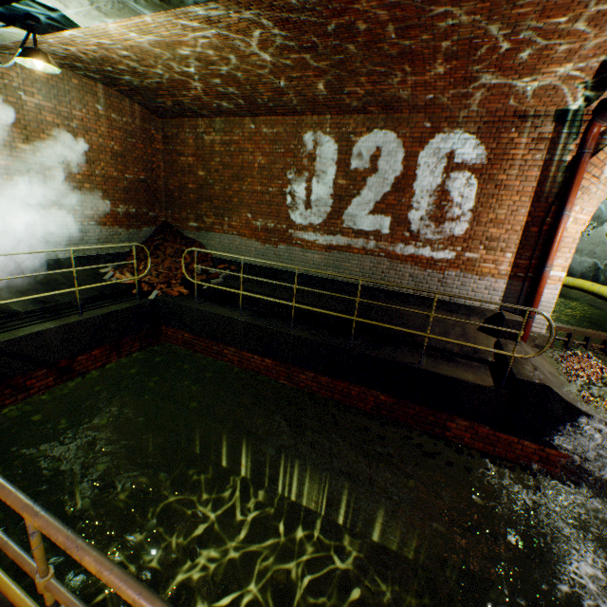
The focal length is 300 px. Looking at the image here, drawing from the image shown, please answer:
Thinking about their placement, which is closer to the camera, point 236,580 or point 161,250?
point 236,580

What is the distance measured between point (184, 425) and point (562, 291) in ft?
49.4

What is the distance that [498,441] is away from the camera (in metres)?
4.99

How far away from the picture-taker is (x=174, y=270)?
8.77 meters

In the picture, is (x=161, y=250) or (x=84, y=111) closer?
(x=84, y=111)

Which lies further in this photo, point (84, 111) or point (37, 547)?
point (84, 111)

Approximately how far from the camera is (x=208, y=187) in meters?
8.78

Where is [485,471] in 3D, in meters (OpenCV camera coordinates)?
(3.11, 2.88, 5.20)

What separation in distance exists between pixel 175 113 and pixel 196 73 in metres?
2.64

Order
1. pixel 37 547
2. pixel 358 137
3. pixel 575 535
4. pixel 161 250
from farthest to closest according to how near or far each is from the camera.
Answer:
pixel 161 250
pixel 358 137
pixel 575 535
pixel 37 547

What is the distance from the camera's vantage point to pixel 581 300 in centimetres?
1150

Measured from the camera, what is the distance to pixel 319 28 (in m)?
4.17

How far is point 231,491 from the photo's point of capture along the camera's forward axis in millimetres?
7586

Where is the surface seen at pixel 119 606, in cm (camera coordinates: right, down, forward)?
(-345, 570, 571)

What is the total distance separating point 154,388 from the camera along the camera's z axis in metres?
7.87

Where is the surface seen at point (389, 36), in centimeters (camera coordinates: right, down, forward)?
(119, -371, 422)

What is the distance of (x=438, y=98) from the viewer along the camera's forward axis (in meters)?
5.66

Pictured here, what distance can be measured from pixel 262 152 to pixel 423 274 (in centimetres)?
509

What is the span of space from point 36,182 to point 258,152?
497cm

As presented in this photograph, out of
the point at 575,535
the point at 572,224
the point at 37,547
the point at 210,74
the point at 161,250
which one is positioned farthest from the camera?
the point at 161,250

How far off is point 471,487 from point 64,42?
10.2m

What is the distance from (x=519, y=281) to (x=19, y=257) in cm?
1045

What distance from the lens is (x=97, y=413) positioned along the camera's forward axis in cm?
654
